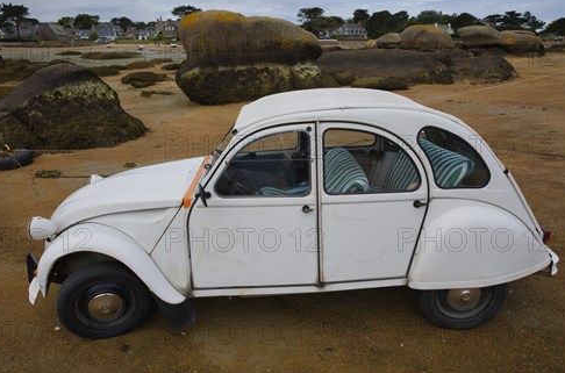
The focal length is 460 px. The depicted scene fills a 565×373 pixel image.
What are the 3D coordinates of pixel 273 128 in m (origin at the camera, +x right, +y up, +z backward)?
(-0.07, 0.43, -3.44)

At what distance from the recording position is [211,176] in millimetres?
3398

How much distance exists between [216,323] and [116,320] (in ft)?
2.68

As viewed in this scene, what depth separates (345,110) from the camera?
345 centimetres

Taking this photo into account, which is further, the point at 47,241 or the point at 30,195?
the point at 30,195

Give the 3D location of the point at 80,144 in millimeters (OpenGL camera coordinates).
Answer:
(-4629, 963, -10572)

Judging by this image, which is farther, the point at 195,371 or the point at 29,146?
the point at 29,146

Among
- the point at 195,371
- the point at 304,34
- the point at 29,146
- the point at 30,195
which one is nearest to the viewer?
the point at 195,371

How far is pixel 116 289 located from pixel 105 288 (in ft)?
0.29

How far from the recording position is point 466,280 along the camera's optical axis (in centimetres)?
360

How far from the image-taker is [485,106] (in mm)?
15099

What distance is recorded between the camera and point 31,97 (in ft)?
35.8

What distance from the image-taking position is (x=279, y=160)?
150 inches

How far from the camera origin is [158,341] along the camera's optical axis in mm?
3767

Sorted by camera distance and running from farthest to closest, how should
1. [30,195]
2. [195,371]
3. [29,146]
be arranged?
[29,146]
[30,195]
[195,371]

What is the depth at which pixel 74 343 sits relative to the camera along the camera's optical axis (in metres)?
3.78

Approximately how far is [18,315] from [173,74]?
24544 millimetres

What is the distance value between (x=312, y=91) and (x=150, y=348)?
2.60m

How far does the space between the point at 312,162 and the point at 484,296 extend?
184cm

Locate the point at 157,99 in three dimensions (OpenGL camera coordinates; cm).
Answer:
(-492, 344, -1811)

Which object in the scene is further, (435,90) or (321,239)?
(435,90)

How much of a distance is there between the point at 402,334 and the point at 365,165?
142 cm

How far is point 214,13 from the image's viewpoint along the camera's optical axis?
52.2 feet
